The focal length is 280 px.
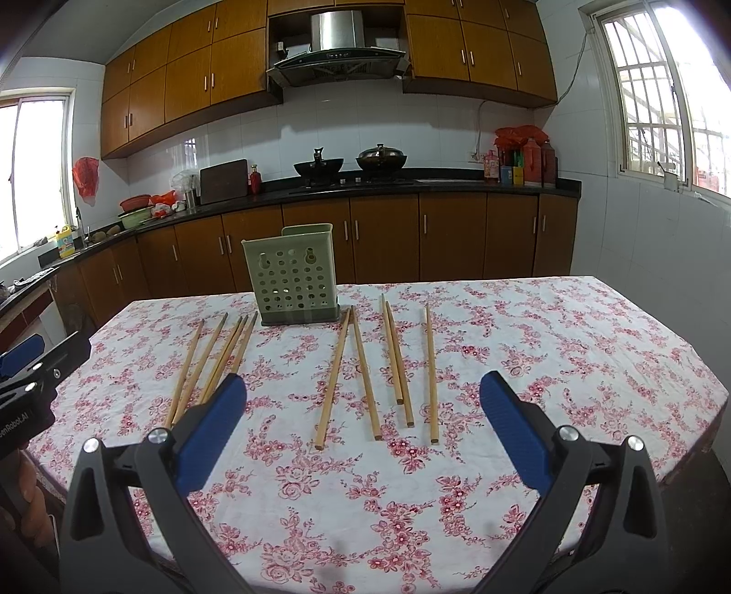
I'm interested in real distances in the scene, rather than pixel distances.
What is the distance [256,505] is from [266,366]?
0.192 metres

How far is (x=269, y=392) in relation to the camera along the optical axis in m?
0.294

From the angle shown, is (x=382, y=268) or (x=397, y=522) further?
(x=382, y=268)

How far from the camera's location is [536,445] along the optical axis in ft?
0.214

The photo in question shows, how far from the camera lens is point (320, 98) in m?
1.637

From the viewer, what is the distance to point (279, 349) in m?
0.371

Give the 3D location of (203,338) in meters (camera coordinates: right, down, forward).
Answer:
(-0.263, 0.065, 0.401)

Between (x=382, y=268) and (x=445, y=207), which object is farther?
(x=382, y=268)

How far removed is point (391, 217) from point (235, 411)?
147.9cm

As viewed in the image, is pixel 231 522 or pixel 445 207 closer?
pixel 231 522

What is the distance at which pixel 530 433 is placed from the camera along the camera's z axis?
0.070 metres

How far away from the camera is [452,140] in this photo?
177.8cm

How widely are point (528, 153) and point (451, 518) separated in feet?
6.703

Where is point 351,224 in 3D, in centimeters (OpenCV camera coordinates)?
(-7.2, -40.1, 149.2)

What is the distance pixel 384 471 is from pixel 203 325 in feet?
1.296

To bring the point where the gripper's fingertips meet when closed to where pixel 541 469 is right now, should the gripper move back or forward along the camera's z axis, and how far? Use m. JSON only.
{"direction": "back", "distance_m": 0.070}

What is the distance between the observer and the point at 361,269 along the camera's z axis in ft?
5.272

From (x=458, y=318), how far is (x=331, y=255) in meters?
0.217

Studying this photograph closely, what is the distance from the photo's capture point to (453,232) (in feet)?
4.987

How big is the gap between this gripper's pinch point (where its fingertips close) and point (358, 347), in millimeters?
239

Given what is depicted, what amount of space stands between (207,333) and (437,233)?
1363mm

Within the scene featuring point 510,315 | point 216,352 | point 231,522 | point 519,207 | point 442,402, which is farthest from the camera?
point 519,207

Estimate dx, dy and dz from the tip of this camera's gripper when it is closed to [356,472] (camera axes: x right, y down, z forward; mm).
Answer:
(-8, 109, 73)

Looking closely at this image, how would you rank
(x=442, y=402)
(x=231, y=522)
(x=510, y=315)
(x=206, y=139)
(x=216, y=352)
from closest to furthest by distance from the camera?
1. (x=231, y=522)
2. (x=442, y=402)
3. (x=216, y=352)
4. (x=510, y=315)
5. (x=206, y=139)

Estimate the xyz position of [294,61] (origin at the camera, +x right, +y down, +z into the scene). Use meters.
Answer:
(-0.410, -1.391, 1.172)

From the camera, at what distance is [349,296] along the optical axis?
51.5 centimetres

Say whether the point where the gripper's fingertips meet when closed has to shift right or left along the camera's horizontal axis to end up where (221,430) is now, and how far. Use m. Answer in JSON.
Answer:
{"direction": "left", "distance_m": 0.054}
